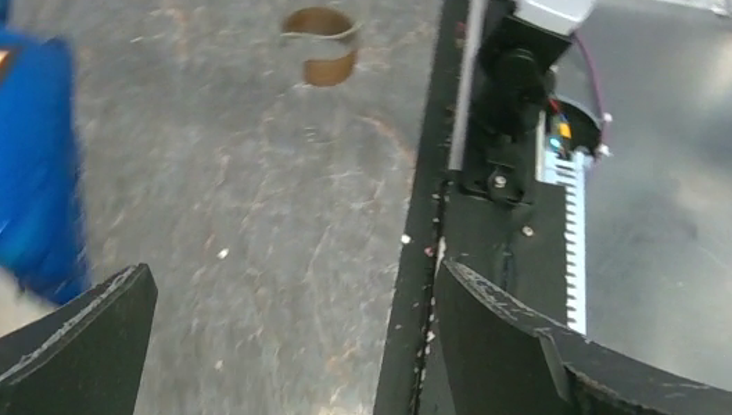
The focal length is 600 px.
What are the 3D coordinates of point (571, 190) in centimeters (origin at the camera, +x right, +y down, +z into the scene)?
(19.4, -1.6, 59.6)

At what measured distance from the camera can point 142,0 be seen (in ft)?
2.187

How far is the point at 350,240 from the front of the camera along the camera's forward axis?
53.6 cm

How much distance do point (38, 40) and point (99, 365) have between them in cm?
27.8

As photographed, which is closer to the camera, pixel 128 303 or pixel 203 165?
pixel 128 303

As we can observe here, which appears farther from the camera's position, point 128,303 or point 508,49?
point 508,49

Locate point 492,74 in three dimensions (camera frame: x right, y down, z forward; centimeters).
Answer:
(10.9, -11.6, 53.5)

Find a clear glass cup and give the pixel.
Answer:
(320, 32)

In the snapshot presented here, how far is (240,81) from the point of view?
2.033 ft

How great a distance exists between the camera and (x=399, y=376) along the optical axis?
47.9cm

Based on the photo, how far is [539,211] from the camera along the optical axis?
1.888ft

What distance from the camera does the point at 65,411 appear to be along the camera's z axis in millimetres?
89

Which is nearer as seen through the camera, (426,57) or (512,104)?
(512,104)

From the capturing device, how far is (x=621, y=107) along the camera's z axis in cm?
66.7

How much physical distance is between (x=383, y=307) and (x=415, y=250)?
0.214ft

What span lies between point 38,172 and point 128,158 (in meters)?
0.295

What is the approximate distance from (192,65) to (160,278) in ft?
0.818

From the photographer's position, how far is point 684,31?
0.750 meters
